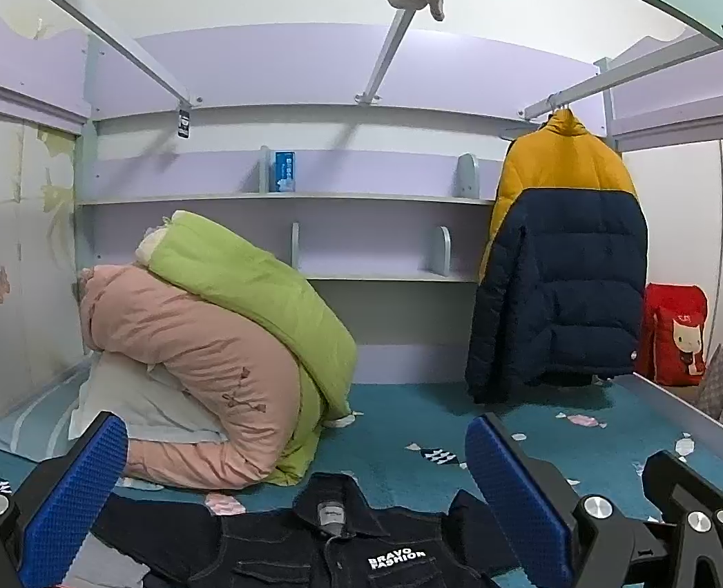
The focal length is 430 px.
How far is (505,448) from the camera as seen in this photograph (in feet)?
0.325

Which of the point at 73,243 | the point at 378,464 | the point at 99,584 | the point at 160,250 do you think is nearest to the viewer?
the point at 99,584

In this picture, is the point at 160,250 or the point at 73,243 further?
the point at 73,243

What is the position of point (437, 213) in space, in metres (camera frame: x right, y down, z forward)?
(0.243, -0.250, 1.308)

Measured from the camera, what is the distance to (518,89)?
1274mm

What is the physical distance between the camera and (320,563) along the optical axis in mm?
599

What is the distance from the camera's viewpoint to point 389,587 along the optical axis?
55.1 cm

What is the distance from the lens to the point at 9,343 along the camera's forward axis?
816 millimetres

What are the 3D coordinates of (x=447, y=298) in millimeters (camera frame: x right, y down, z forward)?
(288, 15, 1395)

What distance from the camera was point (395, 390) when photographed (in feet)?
4.495

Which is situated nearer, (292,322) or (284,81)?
(292,322)

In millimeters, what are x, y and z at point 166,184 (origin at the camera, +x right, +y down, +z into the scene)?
(-622, -359, 1235)

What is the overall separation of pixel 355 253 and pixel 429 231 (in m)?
0.246

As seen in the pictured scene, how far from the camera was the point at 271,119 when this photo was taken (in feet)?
4.108

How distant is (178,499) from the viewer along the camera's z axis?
73.3cm

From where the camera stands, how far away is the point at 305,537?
2.170ft

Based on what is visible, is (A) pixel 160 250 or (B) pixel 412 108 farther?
(B) pixel 412 108

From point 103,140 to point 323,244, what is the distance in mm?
859

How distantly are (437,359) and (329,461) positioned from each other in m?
0.608

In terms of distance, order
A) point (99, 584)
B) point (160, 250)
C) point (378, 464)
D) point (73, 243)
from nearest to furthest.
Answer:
point (99, 584) < point (160, 250) < point (378, 464) < point (73, 243)

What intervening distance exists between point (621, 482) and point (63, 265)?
1689 millimetres

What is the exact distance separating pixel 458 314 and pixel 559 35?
1.138 metres

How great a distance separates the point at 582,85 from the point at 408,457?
1.072m
